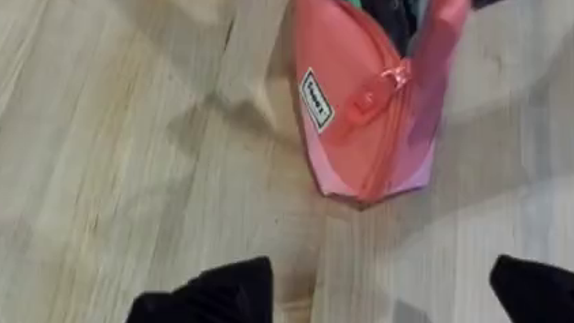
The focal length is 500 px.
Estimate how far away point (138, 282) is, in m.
0.309
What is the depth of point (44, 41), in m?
0.360
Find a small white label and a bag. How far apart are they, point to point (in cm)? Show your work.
Small white label: at (321, 112), depth ≈ 31.5 cm
Bag: at (370, 91), depth ≈ 27.4 cm
Difference across the image ≈ 2.3 cm
Depth difference = 31.5 - 27.4 = 4.1 cm
Distance = √(difference across the image² + depth difference²) = √(2.3² + 4.1²) = 4.7 cm
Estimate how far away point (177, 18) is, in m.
0.376
